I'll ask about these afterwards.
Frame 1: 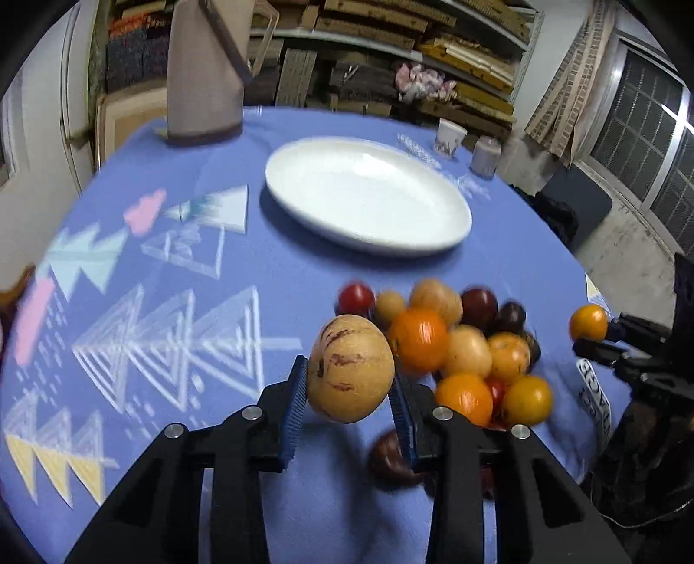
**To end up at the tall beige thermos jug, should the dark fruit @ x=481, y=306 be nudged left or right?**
Left.

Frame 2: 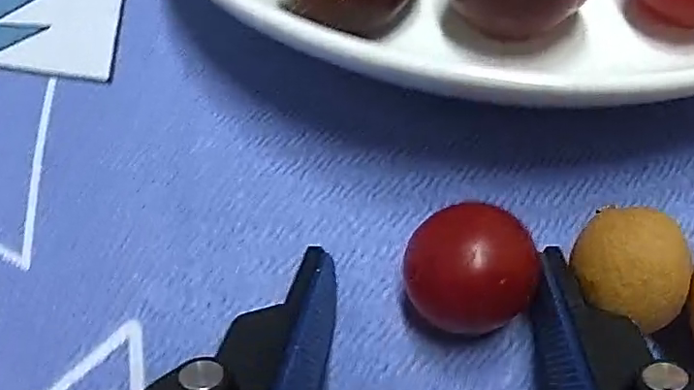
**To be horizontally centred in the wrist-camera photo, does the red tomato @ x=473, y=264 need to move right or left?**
Left.

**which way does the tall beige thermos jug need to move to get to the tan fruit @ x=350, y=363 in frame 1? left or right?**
Right.

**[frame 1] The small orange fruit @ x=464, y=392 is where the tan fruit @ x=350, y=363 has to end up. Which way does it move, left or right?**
Right.

